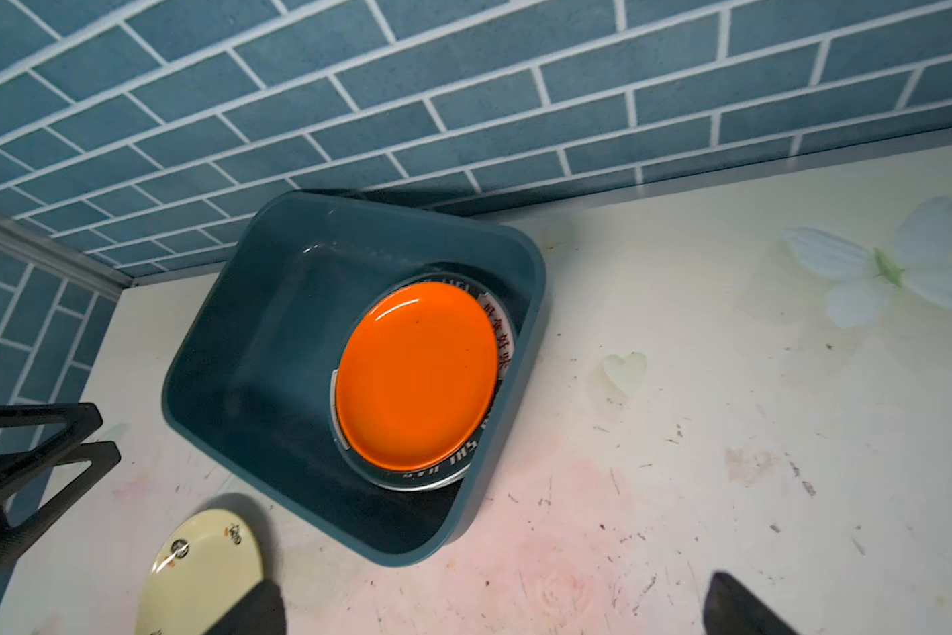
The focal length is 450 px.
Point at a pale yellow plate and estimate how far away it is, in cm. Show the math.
Location: (204, 572)
Endpoints: (135, 633), (247, 527)
Apparent span = √((247 − 135)² + (633 − 527)²) = 154 px
Real span ≈ 13.9 cm
Distance from the camera = focal length × real span / apparent span = 450 × 13.9 / 154 = 40.6 cm
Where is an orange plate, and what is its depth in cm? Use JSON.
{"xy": [419, 359], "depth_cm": 40.0}
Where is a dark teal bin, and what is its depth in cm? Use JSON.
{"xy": [325, 250], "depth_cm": 52.0}
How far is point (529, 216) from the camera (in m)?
0.449
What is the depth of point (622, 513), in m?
0.325
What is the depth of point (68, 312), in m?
0.646
